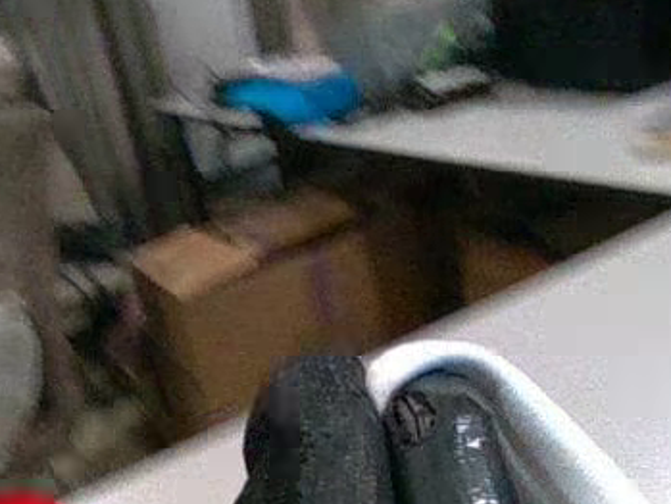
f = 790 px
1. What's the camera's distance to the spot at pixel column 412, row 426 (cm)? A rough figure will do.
about 8 centimetres
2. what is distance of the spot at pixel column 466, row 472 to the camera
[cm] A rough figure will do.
about 7 centimetres
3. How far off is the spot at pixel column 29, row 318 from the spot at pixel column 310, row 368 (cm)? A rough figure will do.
about 110 centimetres
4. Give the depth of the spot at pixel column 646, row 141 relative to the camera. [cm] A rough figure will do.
about 93 centimetres
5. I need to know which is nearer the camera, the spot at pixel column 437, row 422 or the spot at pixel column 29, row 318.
the spot at pixel column 437, row 422
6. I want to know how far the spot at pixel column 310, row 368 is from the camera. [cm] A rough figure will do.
about 9 centimetres
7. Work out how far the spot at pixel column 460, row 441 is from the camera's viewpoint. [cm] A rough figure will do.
about 7 centimetres
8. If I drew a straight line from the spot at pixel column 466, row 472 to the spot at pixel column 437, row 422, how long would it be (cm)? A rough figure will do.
about 1 centimetre
